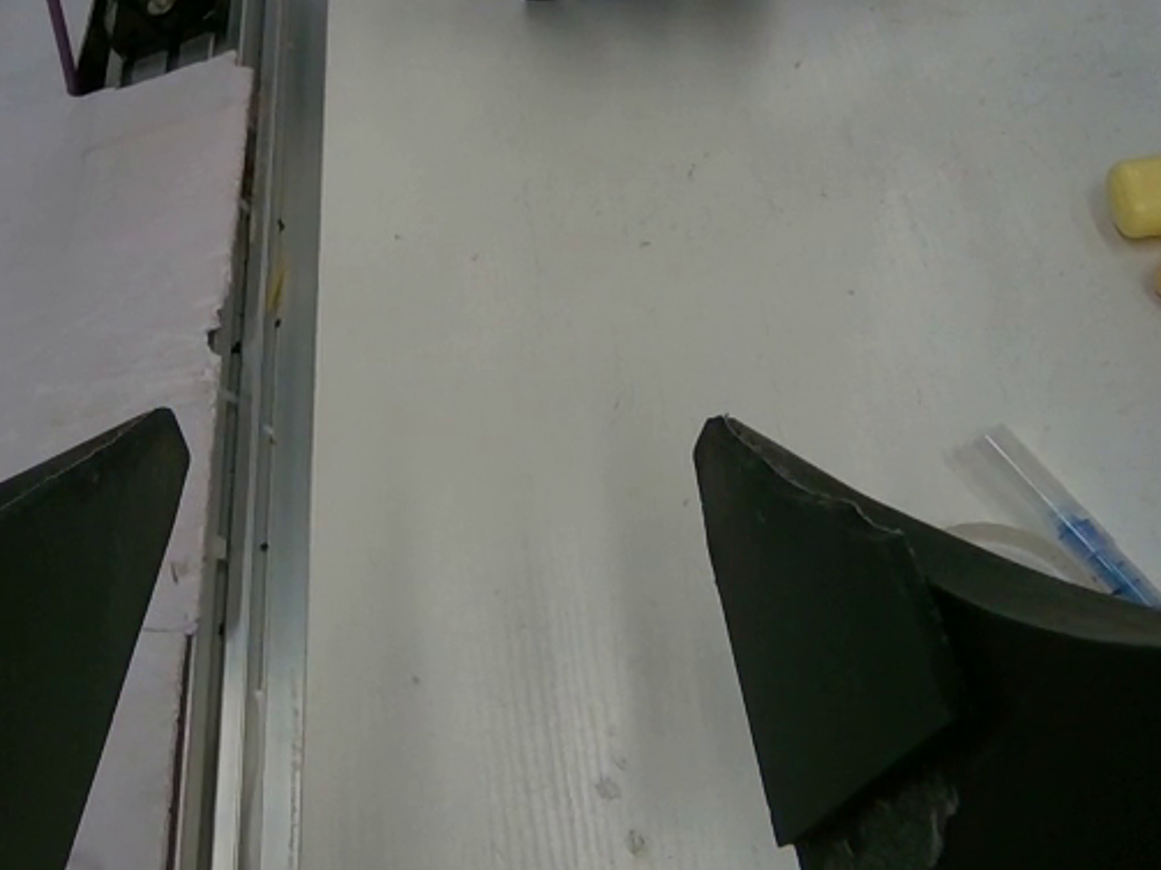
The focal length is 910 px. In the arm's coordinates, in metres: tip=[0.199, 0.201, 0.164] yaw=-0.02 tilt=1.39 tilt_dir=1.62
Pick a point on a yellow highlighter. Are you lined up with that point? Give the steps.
Yellow highlighter: pixel (1159, 197)
Spot straight below the gripper: (620, 613)
Offset right in the image ~ 0.165 m
Offset up in the image ~ 0.099 m
Image right, in the arm's axes = (cos(yaw), sin(yaw)) = (cos(-0.02), sin(-0.02)) = (1.000, -0.020)
Image up, in the arm's axes = (-sin(yaw), cos(yaw)) = (0.020, 1.000)
Move = offset right * image right + offset up * image up = 0.165 * (1.000, -0.020) + 0.099 * (0.020, 1.000) = (0.167, 0.096) m
Target = tip + move = (0.199, 0.201) + (0.167, 0.096) = (0.366, 0.297) m
Distance to move = sqrt(0.167**2 + 0.096**2) = 0.193 m
Lined up (within 0.02 m)? 0.193 >= 0.02, so no
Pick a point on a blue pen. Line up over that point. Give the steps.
Blue pen: pixel (1062, 515)
Spot straight below the gripper: (620, 613)
Offset right in the image ~ 0.123 m
Offset up in the image ~ 0.017 m
Image right, in the arm's axes = (cos(yaw), sin(yaw)) = (cos(-0.02), sin(-0.02)) = (1.000, -0.020)
Image up, in the arm's axes = (-sin(yaw), cos(yaw)) = (0.020, 1.000)
Move = offset right * image right + offset up * image up = 0.123 * (1.000, -0.020) + 0.017 * (0.020, 1.000) = (0.123, 0.015) m
Target = tip + move = (0.199, 0.201) + (0.123, 0.015) = (0.322, 0.216) m
Distance to move = sqrt(0.123**2 + 0.015**2) = 0.124 m
Already lined up (within 0.02 m)? 0.124 >= 0.02, so no
